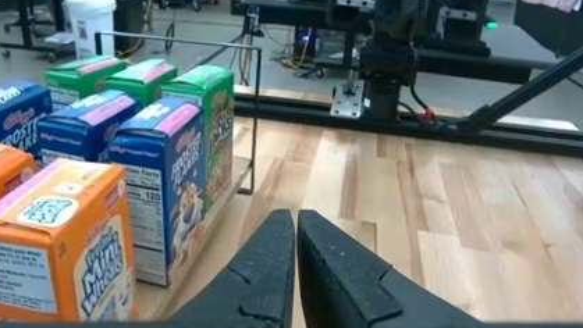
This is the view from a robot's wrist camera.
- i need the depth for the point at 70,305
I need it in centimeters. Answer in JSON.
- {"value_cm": 19.8}
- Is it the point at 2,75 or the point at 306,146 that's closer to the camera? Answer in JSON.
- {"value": "point at 306,146"}
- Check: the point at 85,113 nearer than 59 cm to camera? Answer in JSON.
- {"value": true}
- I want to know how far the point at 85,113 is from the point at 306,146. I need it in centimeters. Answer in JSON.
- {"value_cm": 43.0}
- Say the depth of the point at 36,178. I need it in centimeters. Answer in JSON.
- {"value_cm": 21.7}
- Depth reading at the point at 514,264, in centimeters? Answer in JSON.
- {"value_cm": 47.0}
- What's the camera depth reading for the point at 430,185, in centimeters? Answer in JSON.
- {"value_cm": 61.2}
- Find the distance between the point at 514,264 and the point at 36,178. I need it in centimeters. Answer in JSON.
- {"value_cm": 44.1}
